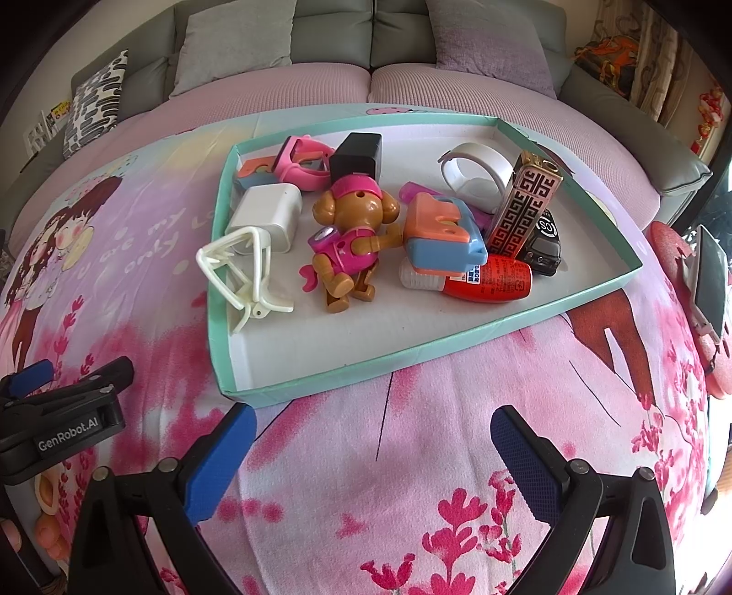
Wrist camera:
the black cube at (357, 153) camera range = 0.158 meters
the white charger at (268, 215) z-depth = 0.152 meters
3D dist the cream plastic clip at (238, 274) to the patterned lighter at (526, 211) = 0.163 meters
the red bottle at (492, 283) camera distance = 0.141 meters
camera-to-cream plastic clip at (238, 274) distance = 0.151 meters
which farther point (401, 514) vs point (151, 180) = point (151, 180)
the patterned lighter at (526, 211) camera range = 0.119 meters
